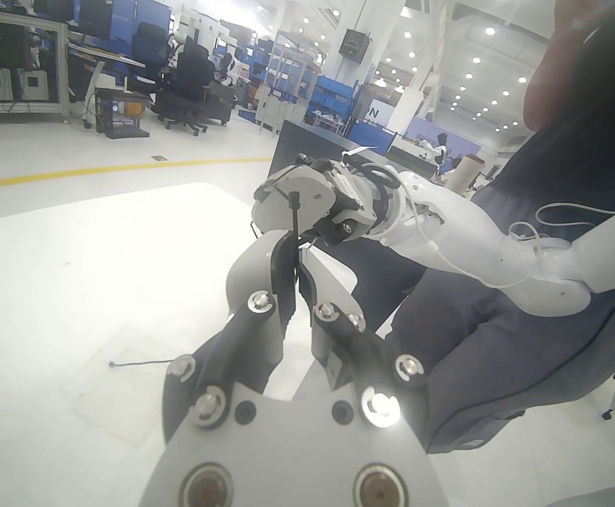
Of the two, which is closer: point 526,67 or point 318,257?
point 318,257

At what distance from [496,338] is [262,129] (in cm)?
623.9

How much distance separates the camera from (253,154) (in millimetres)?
3609

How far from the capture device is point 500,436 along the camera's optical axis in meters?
1.139

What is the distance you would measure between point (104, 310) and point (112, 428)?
166 millimetres

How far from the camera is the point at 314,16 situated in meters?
5.580

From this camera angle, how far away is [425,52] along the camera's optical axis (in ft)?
18.016

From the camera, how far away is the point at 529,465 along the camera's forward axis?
41.57 inches

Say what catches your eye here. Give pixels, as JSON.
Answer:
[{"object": "thin black zip tie", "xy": [294, 219]}, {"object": "dark strand", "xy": [138, 364]}, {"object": "clear sheet", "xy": [110, 388]}]

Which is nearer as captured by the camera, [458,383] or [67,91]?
[458,383]

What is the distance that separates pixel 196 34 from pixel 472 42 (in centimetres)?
633.2

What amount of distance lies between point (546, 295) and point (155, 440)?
1.750ft

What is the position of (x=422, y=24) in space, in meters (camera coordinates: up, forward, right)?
(5.712, 5.231, 3.083)

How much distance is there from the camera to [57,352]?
0.263 meters

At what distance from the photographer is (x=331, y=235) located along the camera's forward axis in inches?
7.37

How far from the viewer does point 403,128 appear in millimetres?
5797

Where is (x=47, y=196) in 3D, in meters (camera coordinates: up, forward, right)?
(0.370, 1.379, -1.643)

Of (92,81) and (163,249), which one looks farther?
(92,81)
